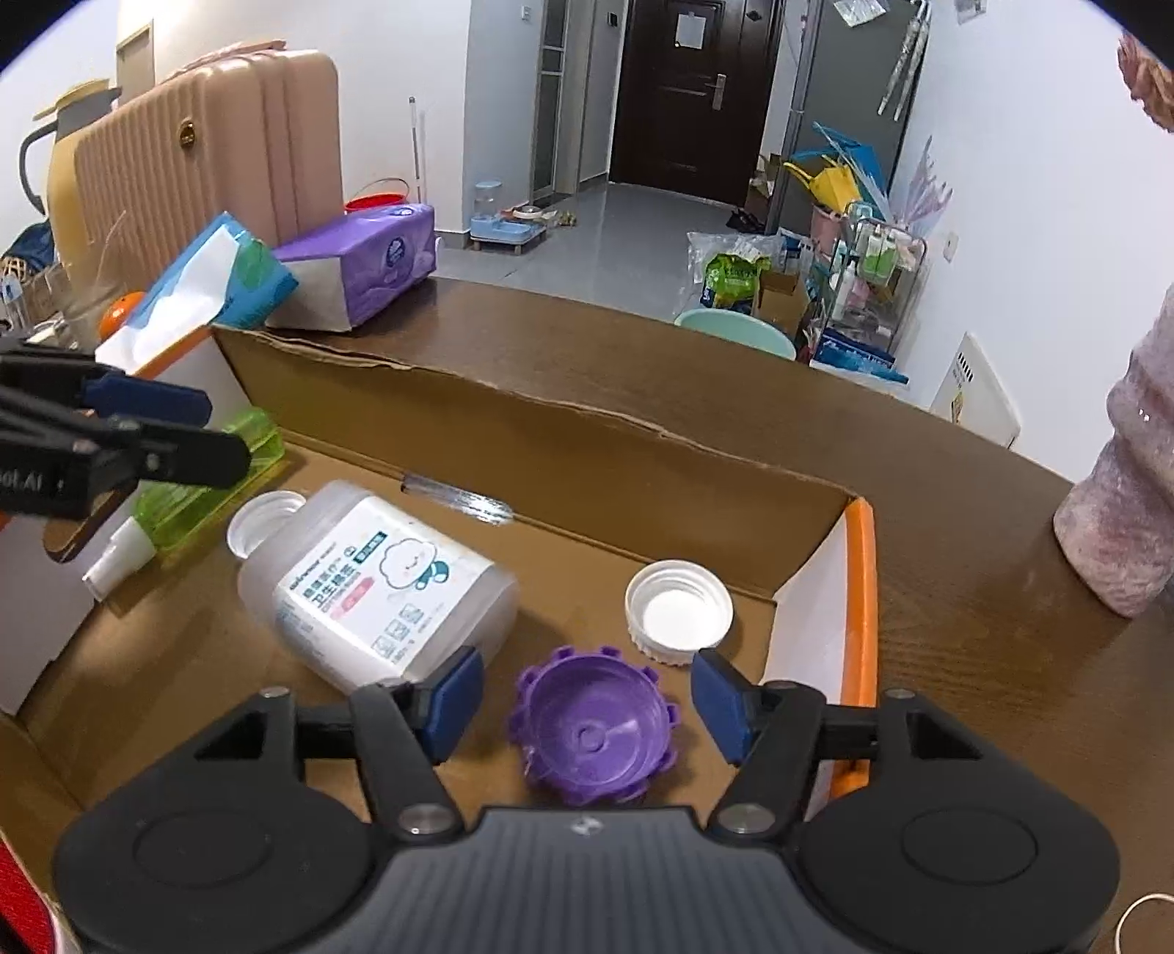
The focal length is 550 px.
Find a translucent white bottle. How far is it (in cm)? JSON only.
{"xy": [382, 580], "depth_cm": 16.4}
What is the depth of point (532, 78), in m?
2.313
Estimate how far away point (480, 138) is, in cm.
218.4
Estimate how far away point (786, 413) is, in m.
0.332
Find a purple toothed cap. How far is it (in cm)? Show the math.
Pixel: (591, 727)
Endpoints: (510, 726), (677, 726)
Size in pixels = 677 - 510 = 167 px
Physical size: about 5.3 cm
Distance from the camera = focal length * physical size / size in pixels = 550 * 5.3 / 167 = 17.5 cm
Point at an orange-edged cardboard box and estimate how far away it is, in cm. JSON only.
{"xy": [861, 588], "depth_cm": 14.7}
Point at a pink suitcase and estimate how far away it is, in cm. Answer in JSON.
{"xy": [206, 147], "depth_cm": 25.1}
